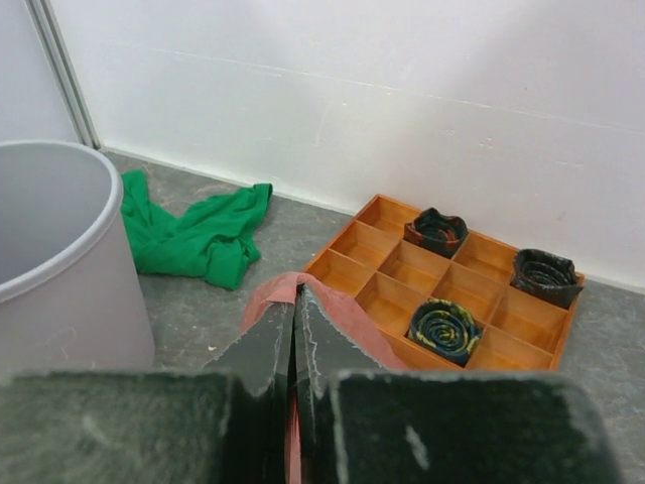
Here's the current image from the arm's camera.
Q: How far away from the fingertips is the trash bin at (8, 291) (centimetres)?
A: 27.7
